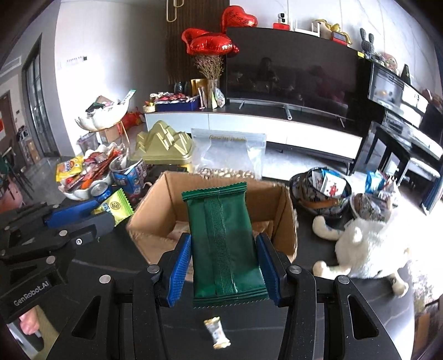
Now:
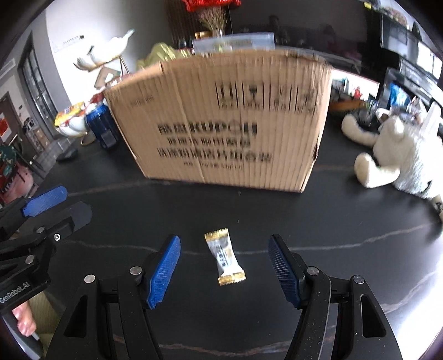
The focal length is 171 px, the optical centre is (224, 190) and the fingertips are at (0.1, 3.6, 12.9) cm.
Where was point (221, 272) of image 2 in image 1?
[215, 341]
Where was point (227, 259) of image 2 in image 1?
[219, 335]
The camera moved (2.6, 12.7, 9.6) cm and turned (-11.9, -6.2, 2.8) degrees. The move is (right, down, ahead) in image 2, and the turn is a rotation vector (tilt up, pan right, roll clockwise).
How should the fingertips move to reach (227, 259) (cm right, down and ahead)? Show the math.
In image 1: (219, 335)
Lens distortion: too large to triangulate
Depth by eye ~ 16.0 cm
Right of the camera ~ 0.3 cm
Down from the camera ~ 6.8 cm
From the fingertips = (right, down, depth) - fingertips = (0.3, 6.8, 16.0) - (0.1, 3.6, 12.9) = (0.2, 3.2, 3.1) cm
Is that point where the fingertips would close? no
